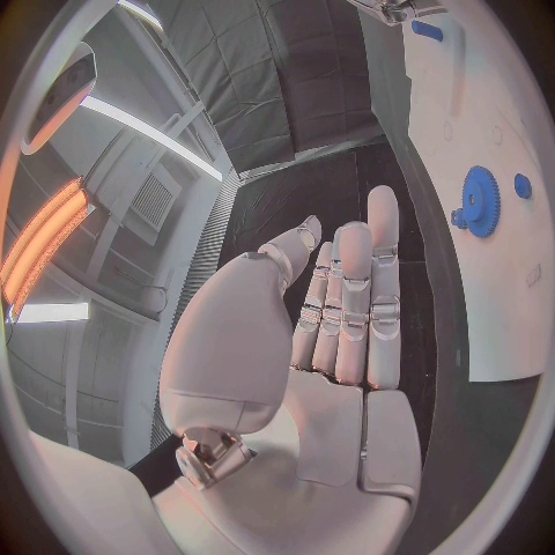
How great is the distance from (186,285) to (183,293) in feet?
0.226

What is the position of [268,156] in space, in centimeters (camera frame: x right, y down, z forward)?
(-10.8, -87.2, 124.6)

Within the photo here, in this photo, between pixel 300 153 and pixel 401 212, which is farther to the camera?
pixel 300 153

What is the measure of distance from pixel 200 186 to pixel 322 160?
1.815m

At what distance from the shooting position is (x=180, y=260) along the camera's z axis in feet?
4.922

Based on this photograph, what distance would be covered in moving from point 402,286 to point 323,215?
534mm

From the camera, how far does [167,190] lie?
63.43 inches

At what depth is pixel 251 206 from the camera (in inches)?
49.28

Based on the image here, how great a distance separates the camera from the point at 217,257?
120.6 centimetres

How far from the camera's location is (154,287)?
1.474 metres

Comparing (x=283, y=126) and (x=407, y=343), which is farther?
(x=283, y=126)

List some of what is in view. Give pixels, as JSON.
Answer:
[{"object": "gear", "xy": [476, 200]}, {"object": "board", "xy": [497, 104]}]

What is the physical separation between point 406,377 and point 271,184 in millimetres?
1371

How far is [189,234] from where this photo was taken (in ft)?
5.348

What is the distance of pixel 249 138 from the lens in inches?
43.75

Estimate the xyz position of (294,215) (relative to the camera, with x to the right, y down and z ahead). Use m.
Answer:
(0.087, -0.326, 0.986)

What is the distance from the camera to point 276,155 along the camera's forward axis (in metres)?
1.224
